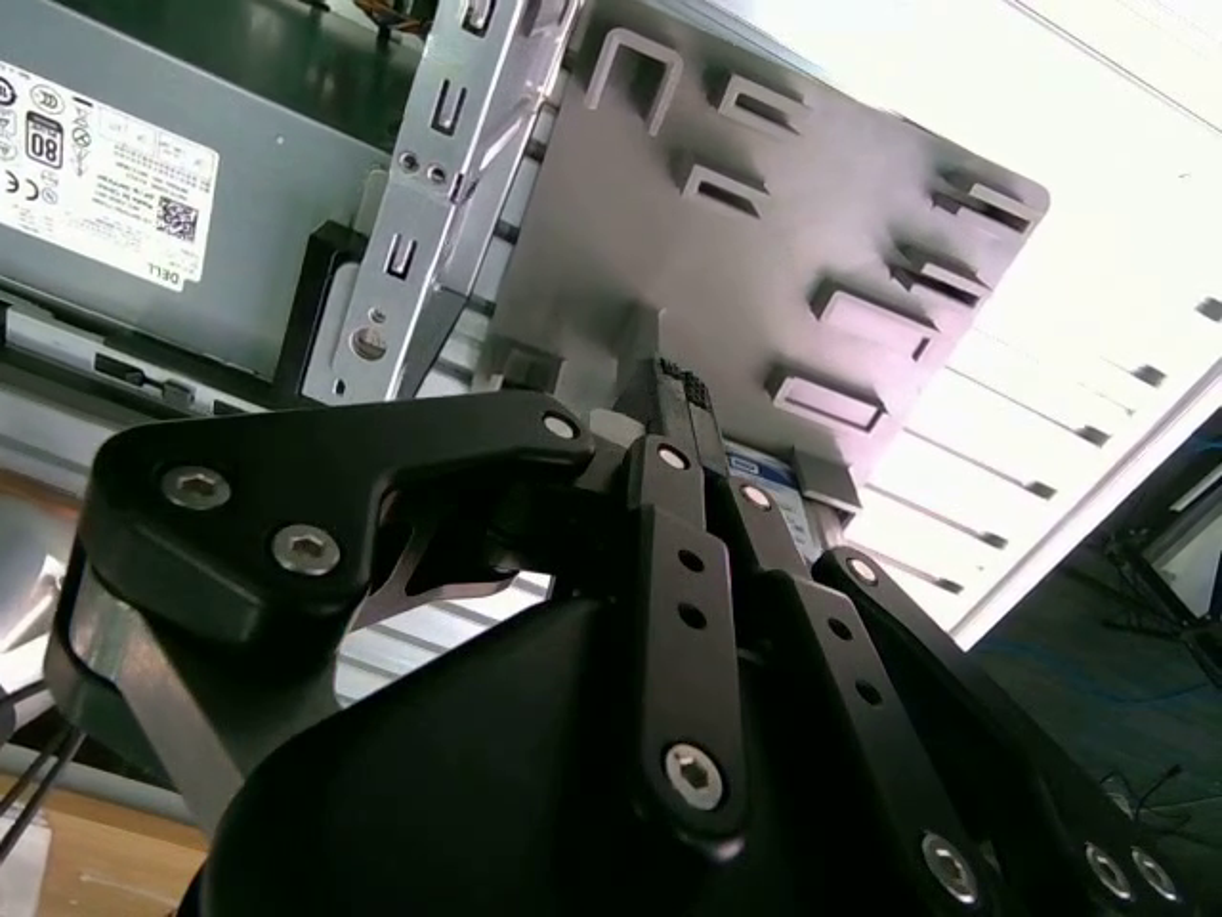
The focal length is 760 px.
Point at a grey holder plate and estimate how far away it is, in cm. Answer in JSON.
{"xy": [732, 218], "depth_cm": 34.2}
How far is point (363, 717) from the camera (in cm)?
6.5
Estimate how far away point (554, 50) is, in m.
0.265
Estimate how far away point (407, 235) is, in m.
0.184
